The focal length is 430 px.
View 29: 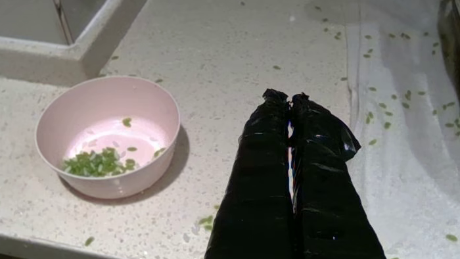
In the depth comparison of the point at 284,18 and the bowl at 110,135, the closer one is the bowl at 110,135.
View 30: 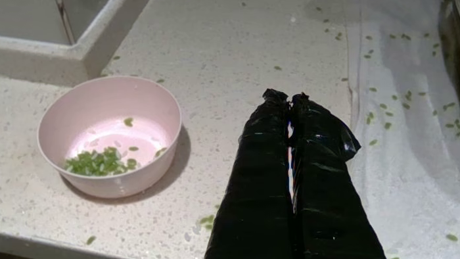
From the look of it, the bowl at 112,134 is 41.6 centimeters from the camera.
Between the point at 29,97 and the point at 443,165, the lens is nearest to the point at 443,165.
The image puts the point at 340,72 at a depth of 48.1 centimeters.
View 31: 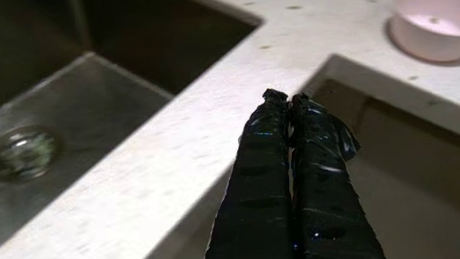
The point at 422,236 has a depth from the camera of 63.5 centimeters.
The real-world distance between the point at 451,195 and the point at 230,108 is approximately 32.9 centimeters.
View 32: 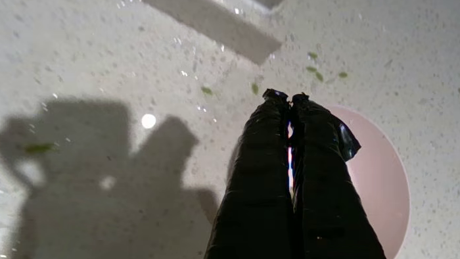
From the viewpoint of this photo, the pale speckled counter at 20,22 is 30.8 centimeters away.
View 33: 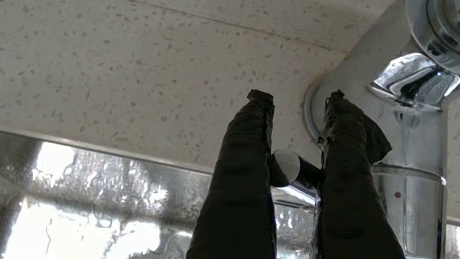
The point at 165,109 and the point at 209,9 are 7.1 centimeters apart.
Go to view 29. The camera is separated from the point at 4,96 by 44.9 centimeters.
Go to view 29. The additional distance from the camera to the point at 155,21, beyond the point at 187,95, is 9.4 centimeters.
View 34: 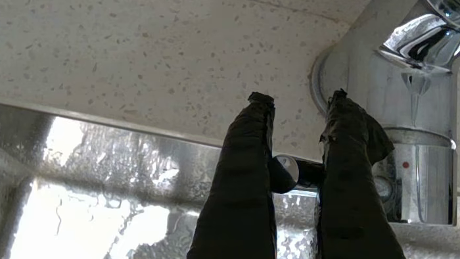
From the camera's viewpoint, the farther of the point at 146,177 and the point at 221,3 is the point at 146,177.
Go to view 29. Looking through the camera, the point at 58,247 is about 33.6 centimeters away.
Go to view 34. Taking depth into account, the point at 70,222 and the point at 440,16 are 37.7 centimeters apart.
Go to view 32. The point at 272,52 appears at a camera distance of 37.5 centimeters.
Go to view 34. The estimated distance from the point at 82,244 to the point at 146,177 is 11.9 centimeters.
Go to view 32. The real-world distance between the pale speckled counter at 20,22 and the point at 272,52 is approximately 19.6 centimeters.
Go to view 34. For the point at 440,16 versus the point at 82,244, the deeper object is the point at 82,244.
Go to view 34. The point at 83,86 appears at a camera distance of 26.0 centimeters.
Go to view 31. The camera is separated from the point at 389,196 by 62.3 centimeters.
